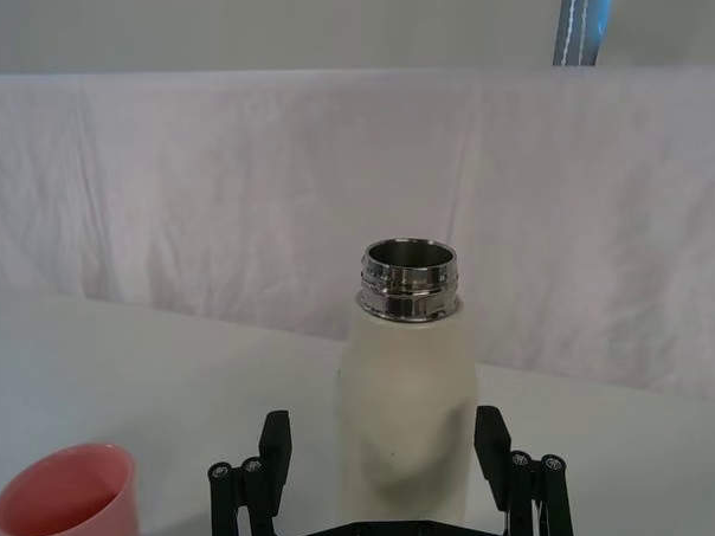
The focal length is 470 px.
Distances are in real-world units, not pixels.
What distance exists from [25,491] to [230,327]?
0.34m

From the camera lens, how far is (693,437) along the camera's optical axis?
1.318 feet

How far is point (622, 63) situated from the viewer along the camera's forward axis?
2.062 feet

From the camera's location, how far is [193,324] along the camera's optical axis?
0.61 metres

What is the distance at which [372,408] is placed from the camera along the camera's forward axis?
0.622 feet

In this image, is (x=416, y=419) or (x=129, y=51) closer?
(x=416, y=419)

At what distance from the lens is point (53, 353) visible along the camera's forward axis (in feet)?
1.79

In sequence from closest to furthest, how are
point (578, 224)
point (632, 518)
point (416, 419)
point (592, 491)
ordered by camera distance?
point (416, 419) → point (632, 518) → point (592, 491) → point (578, 224)

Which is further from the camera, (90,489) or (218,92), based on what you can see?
(218,92)

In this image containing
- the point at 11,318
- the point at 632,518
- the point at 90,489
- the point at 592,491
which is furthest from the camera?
the point at 11,318

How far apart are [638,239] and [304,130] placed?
39.1 centimetres

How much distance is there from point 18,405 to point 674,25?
881 mm

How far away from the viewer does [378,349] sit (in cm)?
18.5

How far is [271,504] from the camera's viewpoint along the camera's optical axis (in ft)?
0.47

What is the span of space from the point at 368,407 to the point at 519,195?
1.257 ft

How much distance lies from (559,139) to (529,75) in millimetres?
72

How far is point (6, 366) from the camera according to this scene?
1.711 feet

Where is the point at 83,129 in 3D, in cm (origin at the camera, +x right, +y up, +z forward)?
(-38.7, 19.6, 66.1)

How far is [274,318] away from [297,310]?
42mm

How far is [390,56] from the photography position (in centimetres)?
71.0

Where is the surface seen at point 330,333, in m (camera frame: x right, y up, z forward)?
(-0.036, -0.088, 0.633)

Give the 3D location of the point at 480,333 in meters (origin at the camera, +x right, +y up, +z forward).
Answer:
(0.151, -0.080, 0.572)

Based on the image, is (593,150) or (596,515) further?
(593,150)
